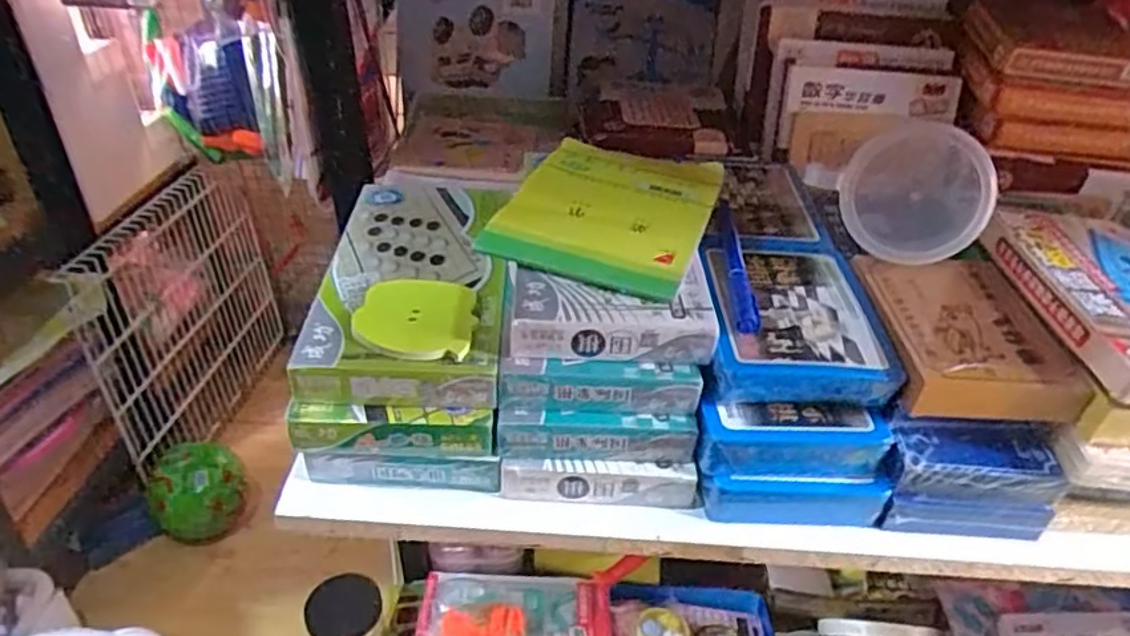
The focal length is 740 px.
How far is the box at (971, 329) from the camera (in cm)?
45.6
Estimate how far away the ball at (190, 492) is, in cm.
110.4
